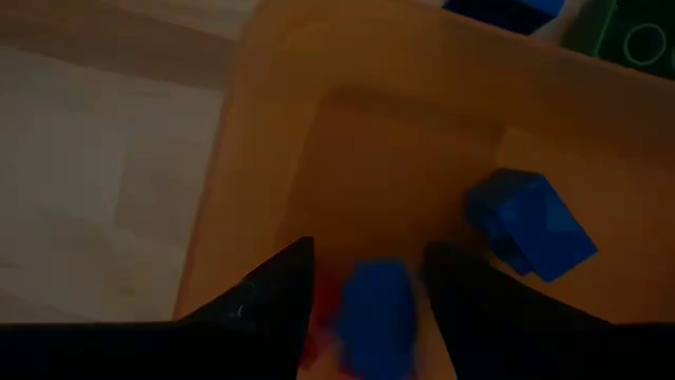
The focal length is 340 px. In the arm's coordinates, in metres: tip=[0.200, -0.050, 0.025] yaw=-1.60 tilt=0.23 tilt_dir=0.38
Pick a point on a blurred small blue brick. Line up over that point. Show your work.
Blurred small blue brick: pixel (377, 306)
Where the gripper would land: (373, 221)
Offset right in the picture ≈ 0.001 m
Offset up in the picture ≈ -0.016 m
Picture right, in the arm's axes = (cos(yaw), sin(yaw)) = (cos(-1.60), sin(-1.60)) = (-0.029, -1.000)
Picture up, in the arm's axes = (-sin(yaw), cos(yaw)) = (1.000, -0.029)
Move = offset right · picture right + offset up · picture up = 0.001 · (-0.029, -1.000) + (-0.016) · (1.000, -0.029) = (-0.016, -0.001) m
New position = tip + move = (0.200, -0.050) + (-0.016, -0.001) = (0.184, -0.051) m
Length of the move = √((-0.016)² + (-0.001)²) = 0.016 m
Lined up before the move (within 0.02 m)? 0.016 < 0.02, so yes
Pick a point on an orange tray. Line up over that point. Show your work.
Orange tray: pixel (273, 63)
Where the gripper would land: (373, 221)
Offset right in the picture ≈ -0.043 m
Offset up in the picture ≈ 0.066 m
Picture right, in the arm's axes = (cos(yaw), sin(yaw)) = (cos(-1.60), sin(-1.60)) = (-0.029, -1.000)
Picture up, in the arm's axes = (-sin(yaw), cos(yaw)) = (1.000, -0.029)
Move = offset right · picture right + offset up · picture up = -0.043 · (-0.029, -1.000) + 0.066 · (1.000, -0.029) = (0.067, 0.041) m
New position = tip + move = (0.200, -0.050) + (0.067, 0.041) = (0.267, -0.009) m
Length of the move = √(0.067² + 0.041²) = 0.079 m
Lined up before the move (within 0.02 m)? 0.079 ≥ 0.02, so no
